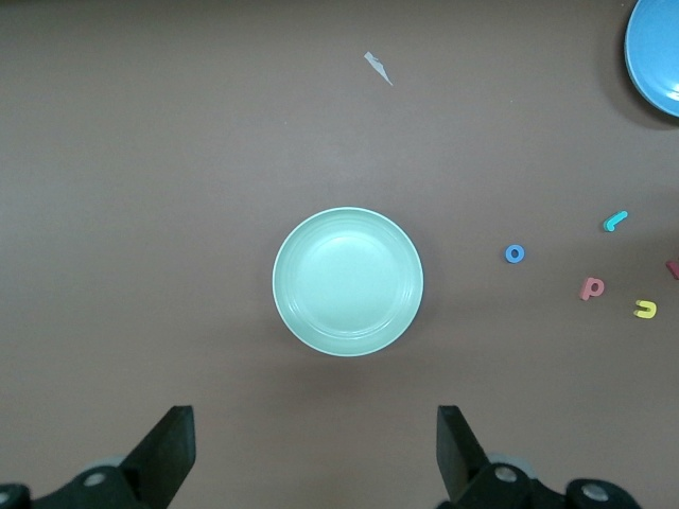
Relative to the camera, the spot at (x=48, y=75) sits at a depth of 54 cm.
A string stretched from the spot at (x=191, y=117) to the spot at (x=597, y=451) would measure 73 cm.
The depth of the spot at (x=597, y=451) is 58 cm.
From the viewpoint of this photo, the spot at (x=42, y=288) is 57 cm away.
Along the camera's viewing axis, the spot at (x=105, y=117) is 55 cm out.
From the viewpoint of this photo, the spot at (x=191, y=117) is 55 cm away.
